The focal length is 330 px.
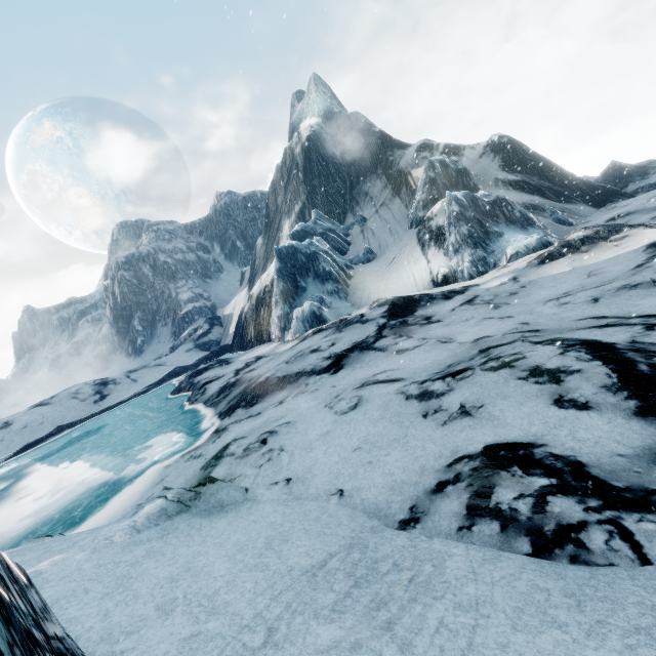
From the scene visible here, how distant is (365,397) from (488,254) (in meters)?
16.6

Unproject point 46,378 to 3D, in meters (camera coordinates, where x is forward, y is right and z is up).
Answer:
(59.78, -51.28, -9.25)

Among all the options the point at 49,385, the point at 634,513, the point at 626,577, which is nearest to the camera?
the point at 626,577

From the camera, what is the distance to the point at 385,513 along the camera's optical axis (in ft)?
12.7

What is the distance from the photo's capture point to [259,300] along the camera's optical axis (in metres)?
31.3

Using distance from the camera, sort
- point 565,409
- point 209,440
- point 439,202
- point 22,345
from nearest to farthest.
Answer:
point 565,409 < point 209,440 < point 439,202 < point 22,345

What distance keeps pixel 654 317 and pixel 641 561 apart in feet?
20.5

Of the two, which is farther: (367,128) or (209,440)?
(367,128)

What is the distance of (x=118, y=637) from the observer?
2.60 m

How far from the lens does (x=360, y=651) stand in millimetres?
2000

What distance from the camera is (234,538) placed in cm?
405

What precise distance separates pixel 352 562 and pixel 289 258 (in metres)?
27.3

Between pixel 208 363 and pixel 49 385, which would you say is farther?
pixel 49 385

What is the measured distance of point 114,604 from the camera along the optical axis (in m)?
3.14

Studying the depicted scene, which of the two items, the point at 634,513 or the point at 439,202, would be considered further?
the point at 439,202

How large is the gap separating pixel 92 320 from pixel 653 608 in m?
85.9

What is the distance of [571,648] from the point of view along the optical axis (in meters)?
1.75

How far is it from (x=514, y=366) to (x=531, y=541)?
3.75m

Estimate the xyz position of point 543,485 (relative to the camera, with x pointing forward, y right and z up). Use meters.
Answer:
(3.13, 2.06, -1.50)

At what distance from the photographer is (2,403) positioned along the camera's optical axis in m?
62.5

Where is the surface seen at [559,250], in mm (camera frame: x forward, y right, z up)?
(14789, 10422, 3489)

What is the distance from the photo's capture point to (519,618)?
203 cm

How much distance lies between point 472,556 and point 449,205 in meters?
24.7
